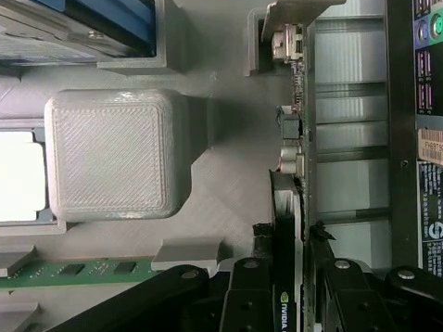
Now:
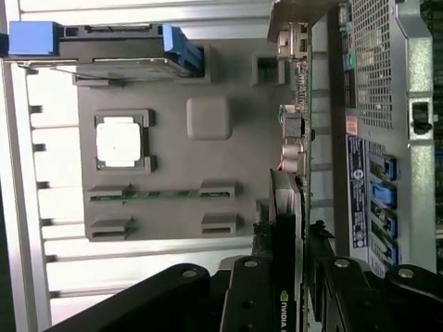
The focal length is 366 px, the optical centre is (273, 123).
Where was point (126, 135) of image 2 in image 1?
[20, 165]
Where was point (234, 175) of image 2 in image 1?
[219, 231]
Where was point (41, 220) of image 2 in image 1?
out of view
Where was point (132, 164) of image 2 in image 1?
[31, 216]
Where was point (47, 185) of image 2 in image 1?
out of view
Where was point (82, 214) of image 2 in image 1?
out of view
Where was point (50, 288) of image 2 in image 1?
out of view
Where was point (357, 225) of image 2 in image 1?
hidden
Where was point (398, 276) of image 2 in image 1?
on the gripper
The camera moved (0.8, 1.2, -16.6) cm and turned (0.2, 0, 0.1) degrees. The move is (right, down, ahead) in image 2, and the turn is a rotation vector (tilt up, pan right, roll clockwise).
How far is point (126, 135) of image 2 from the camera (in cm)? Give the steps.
Match in image 1: (20, 165)
Lens distortion: small
Without the rotation = (20, 165) rotated by (-0.2, 0, -0.1) degrees = (20, 167)
Disparity in x = 20 - 126 = -106 px
Pixels from centre = 20 - 273 = -253 px
Depth = (focal length * move right - pixels from centre * move ahead) / disparity = (366 * 0.8 - (-253) * (-16.6)) / (-106) = (292.8 - 4199.8) / (-106) = -3907 / (-106) = 36.9 cm
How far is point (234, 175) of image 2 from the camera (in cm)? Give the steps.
Match in image 1: (219, 231)
Lens distortion: small
Without the rotation = (219, 231) rotated by (-0.2, 0, -0.1) degrees = (219, 232)
Disparity in y = 232 - 175 = 57 px
Pixels from centre = 232 - 123 = 109 px
Depth = (focal length * move down - pixels from centre * move ahead) / disparity = (366 * 1.2 - 109 * (-16.6)) / 57 = (439.2 - (-1809.4)) / 57 = 2248.6 / 57 = 39.4 cm
